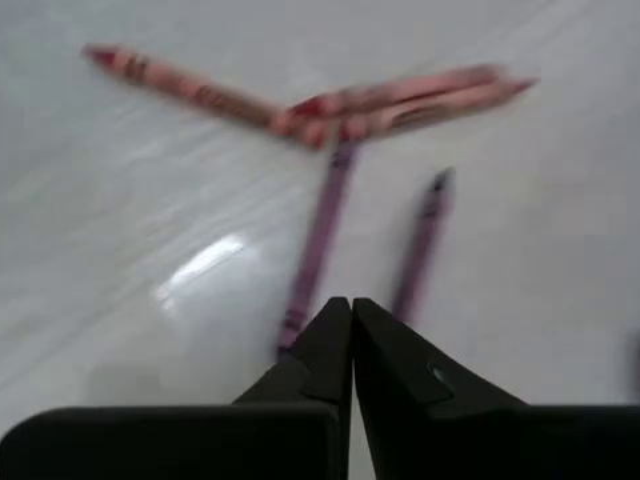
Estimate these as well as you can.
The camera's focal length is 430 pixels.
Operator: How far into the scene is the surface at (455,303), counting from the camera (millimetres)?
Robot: I'd estimate 167 millimetres.
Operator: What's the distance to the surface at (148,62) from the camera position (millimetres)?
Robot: Close to 158 millimetres.
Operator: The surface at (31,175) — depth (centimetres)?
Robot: Estimated at 14.7 centimetres.
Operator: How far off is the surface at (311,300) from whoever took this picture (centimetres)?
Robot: It's roughly 15.5 centimetres from the lens.
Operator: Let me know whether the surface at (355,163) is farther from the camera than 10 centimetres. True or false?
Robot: true
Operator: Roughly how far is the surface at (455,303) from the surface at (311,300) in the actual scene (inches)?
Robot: Around 2.2 inches, point to point.
